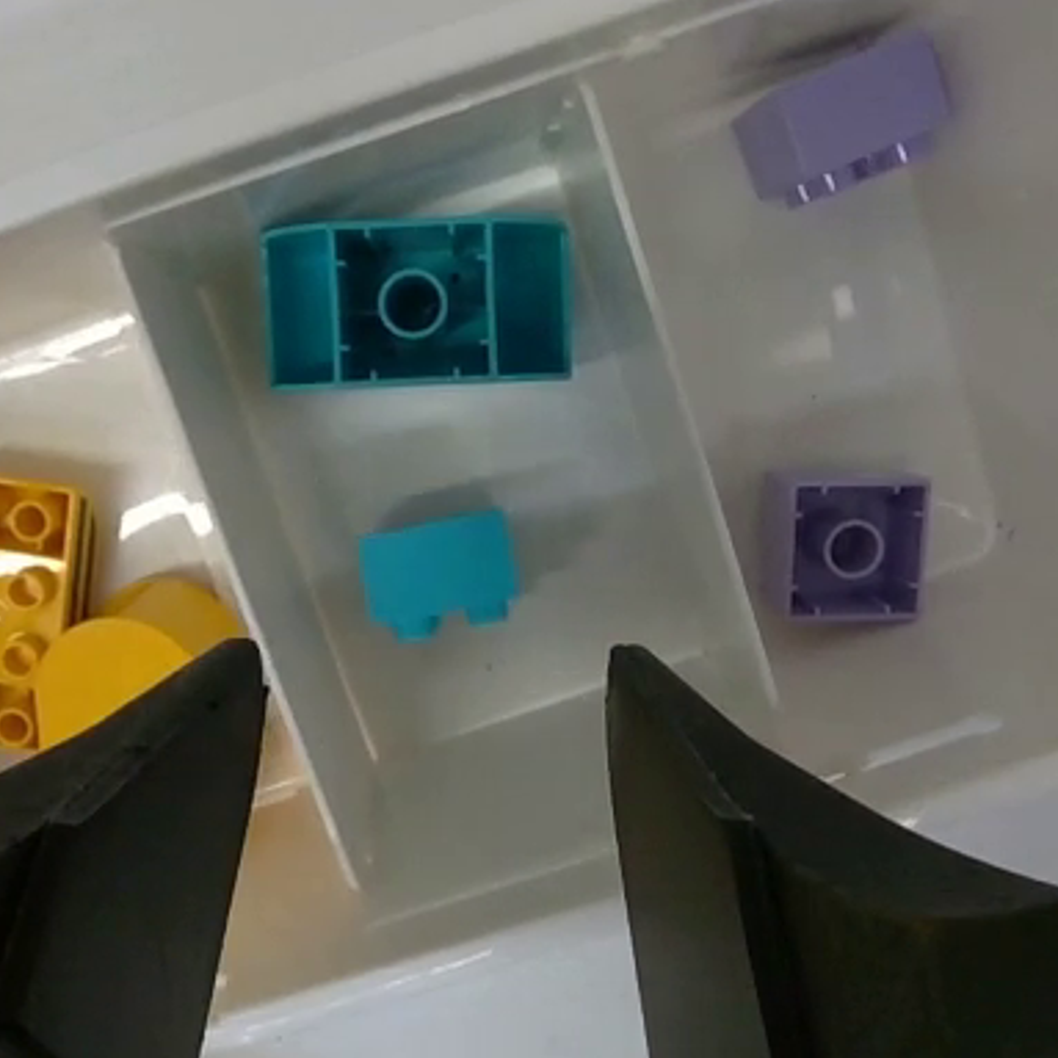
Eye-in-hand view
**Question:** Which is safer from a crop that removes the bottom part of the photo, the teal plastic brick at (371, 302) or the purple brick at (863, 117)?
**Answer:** the purple brick

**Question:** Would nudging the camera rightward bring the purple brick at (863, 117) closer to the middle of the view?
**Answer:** yes

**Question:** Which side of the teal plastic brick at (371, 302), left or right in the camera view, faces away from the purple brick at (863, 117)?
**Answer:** left

